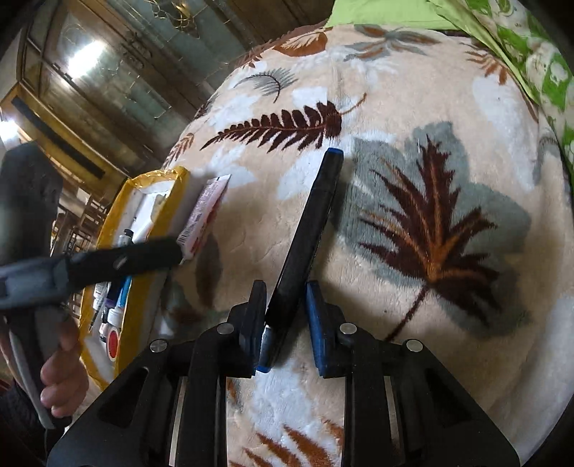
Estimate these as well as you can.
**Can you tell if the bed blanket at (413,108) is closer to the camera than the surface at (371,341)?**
no

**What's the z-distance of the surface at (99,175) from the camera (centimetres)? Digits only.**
194

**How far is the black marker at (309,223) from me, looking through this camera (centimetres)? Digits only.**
13

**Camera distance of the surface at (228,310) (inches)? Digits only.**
6

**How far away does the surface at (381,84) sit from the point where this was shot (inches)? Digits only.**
6

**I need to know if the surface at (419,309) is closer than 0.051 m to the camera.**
no

